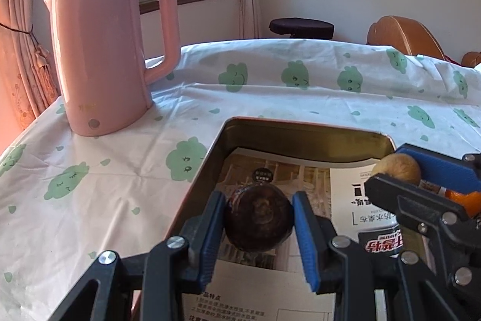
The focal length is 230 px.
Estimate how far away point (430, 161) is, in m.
0.10
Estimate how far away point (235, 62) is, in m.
0.36
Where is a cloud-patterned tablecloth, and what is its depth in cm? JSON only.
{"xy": [284, 80], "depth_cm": 35.6}
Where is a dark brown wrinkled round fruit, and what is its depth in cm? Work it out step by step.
Position in the image: (258, 217)
Edges: (237, 186), (275, 246)
Size in pixels = √((275 - 237)² + (246 - 186)²) = 71 px
True size ≈ 3.5 cm
Distance = focal length · true size / size in pixels = 230 · 3.5 / 71 = 11.3 cm
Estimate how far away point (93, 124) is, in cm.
25.2
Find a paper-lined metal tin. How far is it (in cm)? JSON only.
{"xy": [303, 135], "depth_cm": 20.7}
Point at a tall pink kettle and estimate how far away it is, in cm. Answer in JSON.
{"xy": [109, 50], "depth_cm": 22.8}
